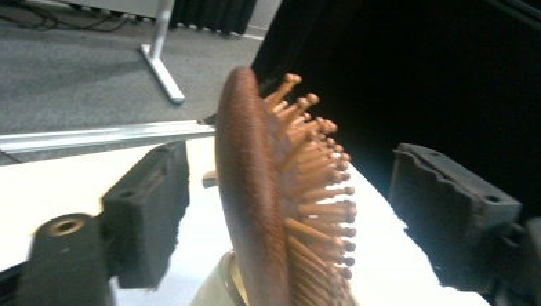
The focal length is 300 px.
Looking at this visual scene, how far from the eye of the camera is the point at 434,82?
1.047 meters

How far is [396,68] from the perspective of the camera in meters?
1.133

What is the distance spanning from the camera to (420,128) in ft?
3.623

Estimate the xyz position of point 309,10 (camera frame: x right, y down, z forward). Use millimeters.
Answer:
(163, -594, 1244)

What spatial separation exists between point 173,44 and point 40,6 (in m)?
0.706

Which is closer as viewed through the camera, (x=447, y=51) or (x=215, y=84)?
(x=447, y=51)

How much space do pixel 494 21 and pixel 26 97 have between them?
1.634m

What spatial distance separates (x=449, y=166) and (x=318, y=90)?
135.6 cm

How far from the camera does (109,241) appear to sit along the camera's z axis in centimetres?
6.8

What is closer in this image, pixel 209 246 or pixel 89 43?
pixel 209 246

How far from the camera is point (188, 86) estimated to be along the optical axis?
163.5cm

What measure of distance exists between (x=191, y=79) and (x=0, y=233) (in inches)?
61.53

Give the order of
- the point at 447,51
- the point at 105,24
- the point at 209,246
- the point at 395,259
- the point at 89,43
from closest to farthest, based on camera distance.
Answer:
the point at 209,246 < the point at 395,259 < the point at 447,51 < the point at 89,43 < the point at 105,24

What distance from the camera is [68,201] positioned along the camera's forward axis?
28.1 cm

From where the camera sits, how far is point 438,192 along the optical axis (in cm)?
8.1

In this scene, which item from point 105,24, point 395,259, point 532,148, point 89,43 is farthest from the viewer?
point 105,24

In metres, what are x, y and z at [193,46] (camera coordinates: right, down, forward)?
(-0.520, -0.724, 2.011)

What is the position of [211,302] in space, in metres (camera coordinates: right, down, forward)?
(-0.034, 0.087, 0.172)

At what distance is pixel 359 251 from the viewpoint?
0.382 metres

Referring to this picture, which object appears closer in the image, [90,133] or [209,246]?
[209,246]

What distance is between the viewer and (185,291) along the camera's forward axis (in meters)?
0.255

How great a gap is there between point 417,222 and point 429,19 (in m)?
1.163

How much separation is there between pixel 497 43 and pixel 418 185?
3.556 ft
